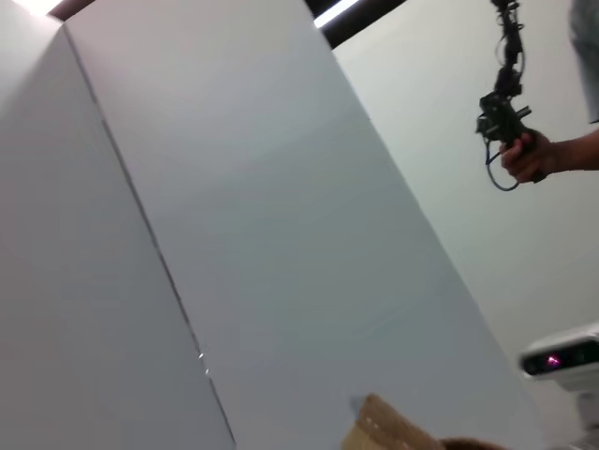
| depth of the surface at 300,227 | 34.0 inches. |
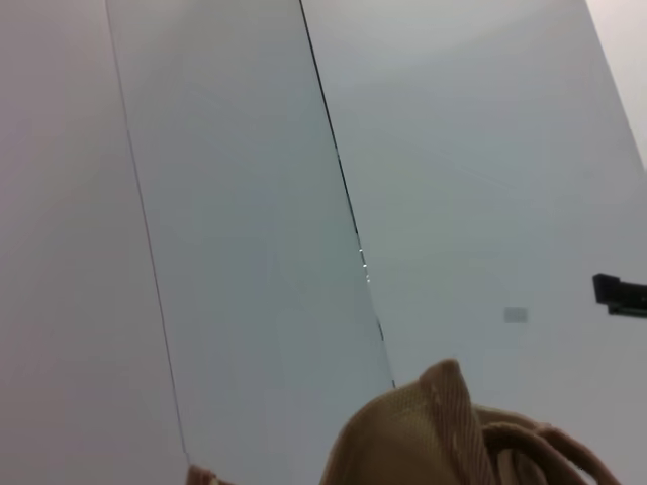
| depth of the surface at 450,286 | 35.4 inches. |
